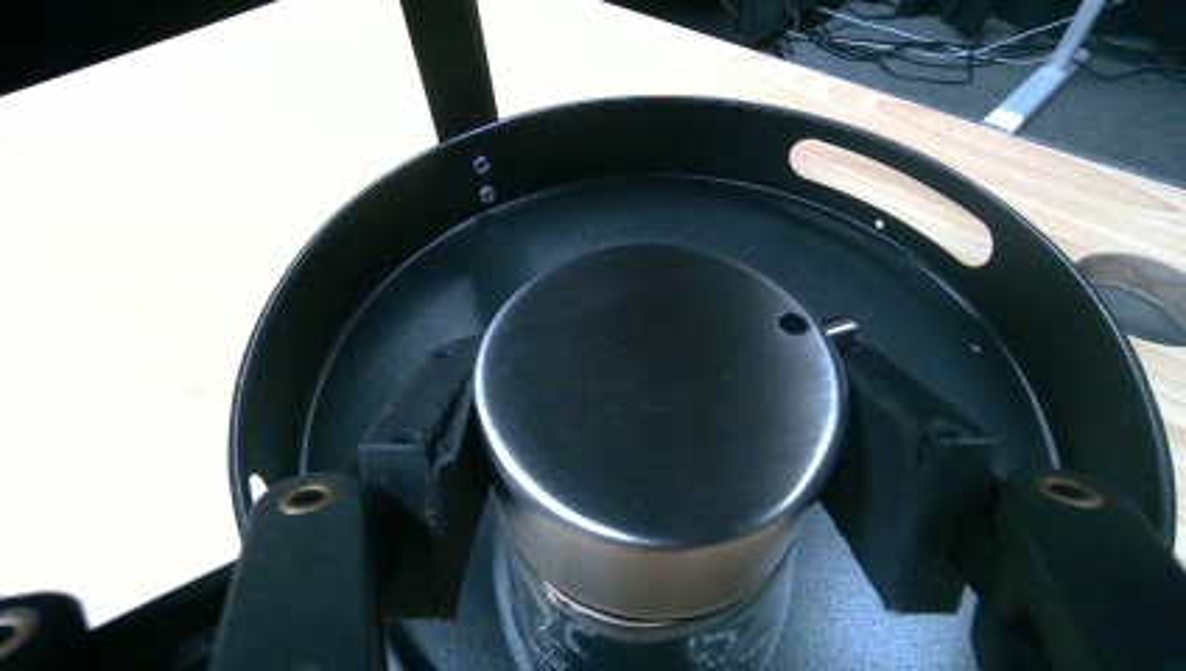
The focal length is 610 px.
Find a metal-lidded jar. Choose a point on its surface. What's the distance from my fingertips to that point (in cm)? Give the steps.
Where the fingertips would meet: at (640, 370), depth ≈ 11.2 cm
Metal-lidded jar: at (661, 376), depth ≈ 7.6 cm
Forward = object depth - fingertip depth = 7.6 - 11.2 = -3.6 cm
Right of the fingertips ≈ 0.0 cm
Down from the fingertips ≈ -0.1 cm
Straight-line distance = √(forward² + right² + down²) = √((-3.6)² + 0.0² + (-0.1)²) = 3.6 cm
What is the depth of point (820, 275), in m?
0.243
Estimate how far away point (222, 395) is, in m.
0.217
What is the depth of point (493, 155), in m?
0.253
